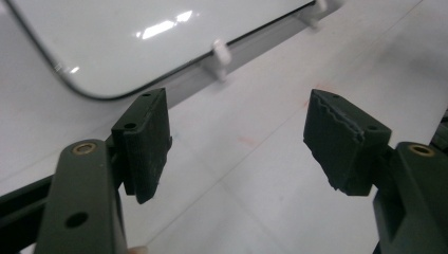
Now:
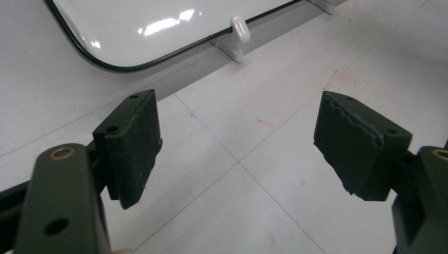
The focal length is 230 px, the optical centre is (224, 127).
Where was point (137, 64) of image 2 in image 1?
[122, 92]
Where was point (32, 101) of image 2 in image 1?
[26, 129]
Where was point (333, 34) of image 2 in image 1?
[316, 48]
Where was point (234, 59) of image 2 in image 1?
[218, 78]
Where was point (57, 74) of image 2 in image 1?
[50, 102]
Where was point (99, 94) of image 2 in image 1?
[89, 120]
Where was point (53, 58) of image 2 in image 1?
[46, 86]
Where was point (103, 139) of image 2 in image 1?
on the gripper
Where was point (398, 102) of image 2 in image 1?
[379, 113]
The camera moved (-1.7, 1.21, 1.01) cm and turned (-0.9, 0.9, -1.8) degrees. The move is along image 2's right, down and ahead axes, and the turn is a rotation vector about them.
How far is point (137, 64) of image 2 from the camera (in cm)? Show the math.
Same point in image 1: (122, 92)
Lens distortion: small
Without the rotation = (122, 92) rotated by (0.9, -0.9, 1.8) degrees = (119, 85)
Disparity in y = 85 - 64 = 21 px
Pixels from centre = 85 - 127 = -42 px
Depth = (focal length * move down - pixels from centre * move ahead) / disparity = (230 * 1.21 - (-42) * 1.01) / 21 = (278.3 - (-42.42)) / 21 = 320.72 / 21 = 15.3 cm
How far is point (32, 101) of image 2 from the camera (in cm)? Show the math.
Same point in image 1: (26, 129)
Lens distortion: small
Without the rotation = (26, 129) rotated by (0.9, -0.9, 1.8) degrees = (20, 119)
Disparity in y = 119 - 101 = 18 px
Pixels from centre = 119 - 127 = -8 px
Depth = (focal length * move down - pixels from centre * move ahead) / disparity = (230 * 1.21 - (-8) * 1.01) / 18 = (278.3 - (-8.08)) / 18 = 286.38 / 18 = 15.9 cm
